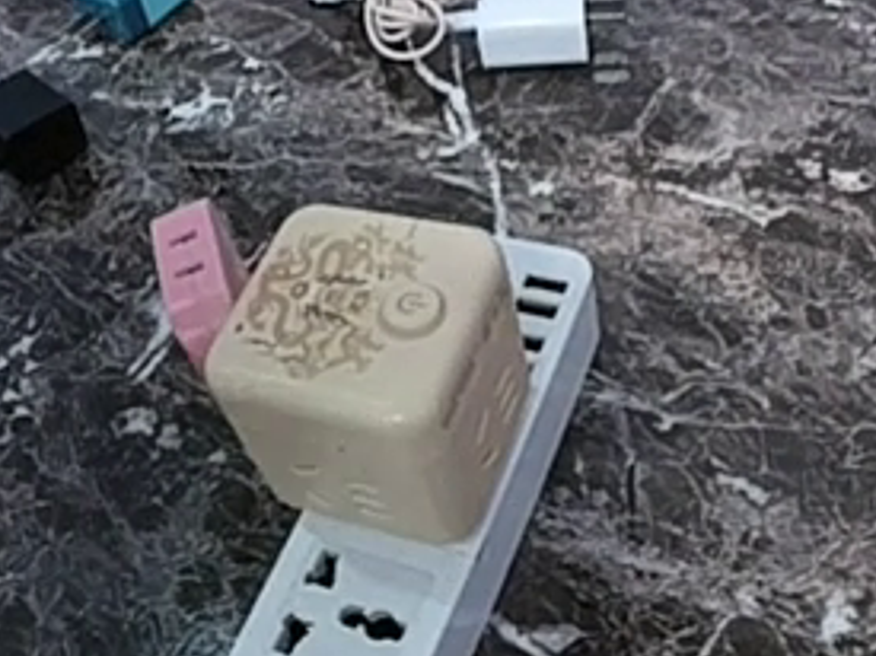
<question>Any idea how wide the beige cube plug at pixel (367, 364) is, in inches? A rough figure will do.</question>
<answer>Approximately 3 in.</answer>
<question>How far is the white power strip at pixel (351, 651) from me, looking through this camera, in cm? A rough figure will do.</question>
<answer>Somewhere near 26 cm.</answer>
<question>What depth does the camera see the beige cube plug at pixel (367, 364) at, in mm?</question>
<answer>About 228 mm from the camera.</answer>
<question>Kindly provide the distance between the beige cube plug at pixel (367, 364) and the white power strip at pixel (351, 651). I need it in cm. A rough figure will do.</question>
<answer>Roughly 7 cm.</answer>
